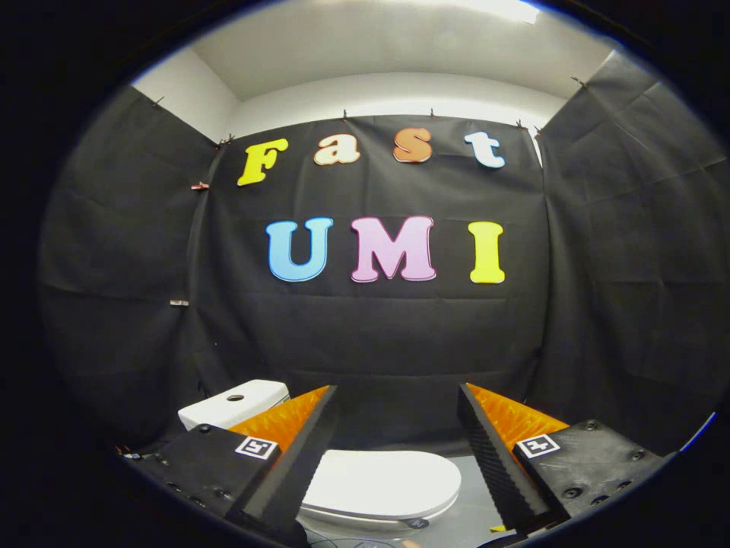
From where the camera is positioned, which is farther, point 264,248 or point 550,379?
point 264,248

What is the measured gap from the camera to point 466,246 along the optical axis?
101.8cm

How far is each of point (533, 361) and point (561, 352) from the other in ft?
0.509

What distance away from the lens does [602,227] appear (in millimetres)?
644

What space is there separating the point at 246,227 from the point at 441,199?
1018mm

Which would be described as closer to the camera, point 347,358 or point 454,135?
point 347,358

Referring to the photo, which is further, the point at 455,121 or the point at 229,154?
the point at 229,154

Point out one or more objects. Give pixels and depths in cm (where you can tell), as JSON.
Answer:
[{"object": "toilet lid", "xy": [384, 481]}, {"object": "tank", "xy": [234, 403], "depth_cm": 48.1}, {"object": "black cloth wall", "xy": [395, 342], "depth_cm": 96.7}]

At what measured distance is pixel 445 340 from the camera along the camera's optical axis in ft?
3.082

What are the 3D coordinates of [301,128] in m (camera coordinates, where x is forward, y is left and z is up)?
(1.394, 0.478, 1.136)

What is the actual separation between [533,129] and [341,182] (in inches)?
52.74

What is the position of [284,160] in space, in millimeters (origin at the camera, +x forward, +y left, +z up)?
(1336, 518, 791)

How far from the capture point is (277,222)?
120.8 centimetres

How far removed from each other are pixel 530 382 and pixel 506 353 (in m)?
0.261

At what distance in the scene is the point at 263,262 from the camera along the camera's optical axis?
115.6cm

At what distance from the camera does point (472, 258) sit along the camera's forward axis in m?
1.001

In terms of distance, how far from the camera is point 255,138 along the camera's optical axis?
4.798 ft

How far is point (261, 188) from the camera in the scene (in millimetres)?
1301
